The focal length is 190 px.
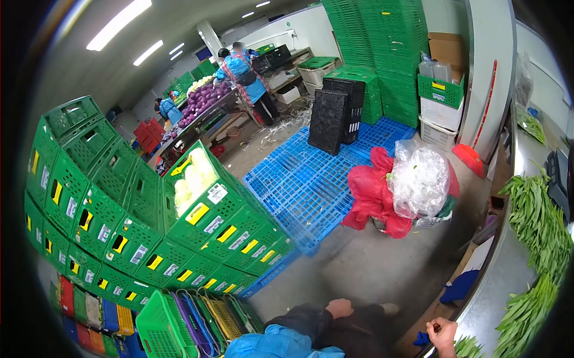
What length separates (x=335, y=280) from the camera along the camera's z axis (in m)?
1.238

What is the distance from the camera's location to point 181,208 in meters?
0.867

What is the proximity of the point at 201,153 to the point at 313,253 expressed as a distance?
1.101 metres

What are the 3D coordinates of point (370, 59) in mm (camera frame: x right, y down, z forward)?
(824, -1477, 1776)

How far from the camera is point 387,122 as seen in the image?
204.2 centimetres

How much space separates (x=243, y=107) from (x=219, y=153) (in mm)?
947

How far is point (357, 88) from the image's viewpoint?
1.592 m

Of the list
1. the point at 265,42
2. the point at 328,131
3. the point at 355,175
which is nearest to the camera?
the point at 355,175

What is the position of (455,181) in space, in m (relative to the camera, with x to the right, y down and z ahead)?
(1.172, 0.003, 1.048)

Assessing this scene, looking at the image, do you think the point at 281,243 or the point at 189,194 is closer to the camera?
the point at 189,194

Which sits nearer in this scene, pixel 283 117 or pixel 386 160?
pixel 386 160

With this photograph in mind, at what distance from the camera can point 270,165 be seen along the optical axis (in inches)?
83.13

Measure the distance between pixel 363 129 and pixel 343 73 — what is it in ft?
2.422

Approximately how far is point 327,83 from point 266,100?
1.642 meters

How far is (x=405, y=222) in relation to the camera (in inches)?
38.63

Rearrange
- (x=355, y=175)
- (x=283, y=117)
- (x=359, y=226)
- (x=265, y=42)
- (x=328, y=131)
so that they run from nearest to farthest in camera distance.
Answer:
(x=355, y=175) → (x=359, y=226) → (x=328, y=131) → (x=283, y=117) → (x=265, y=42)

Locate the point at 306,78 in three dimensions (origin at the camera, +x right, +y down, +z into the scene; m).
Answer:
(0.075, -1.831, 2.935)

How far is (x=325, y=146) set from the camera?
6.583 ft

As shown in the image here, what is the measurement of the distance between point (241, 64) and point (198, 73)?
23.842ft

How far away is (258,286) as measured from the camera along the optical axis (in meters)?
1.385

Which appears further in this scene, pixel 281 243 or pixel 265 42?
pixel 265 42

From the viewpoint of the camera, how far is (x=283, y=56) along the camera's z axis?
2487mm

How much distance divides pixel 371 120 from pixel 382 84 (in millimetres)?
467
